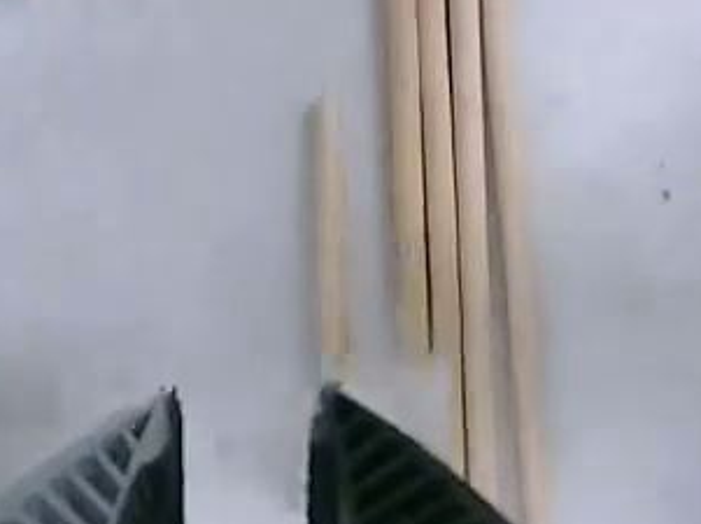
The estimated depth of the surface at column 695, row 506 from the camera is 226 millimeters.
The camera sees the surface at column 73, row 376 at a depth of 234 millimeters.
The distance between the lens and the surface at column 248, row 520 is 232 millimeters.
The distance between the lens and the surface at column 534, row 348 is 224 millimeters.
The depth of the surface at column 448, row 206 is 224 millimeters.
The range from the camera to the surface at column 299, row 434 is 231 millimeters.
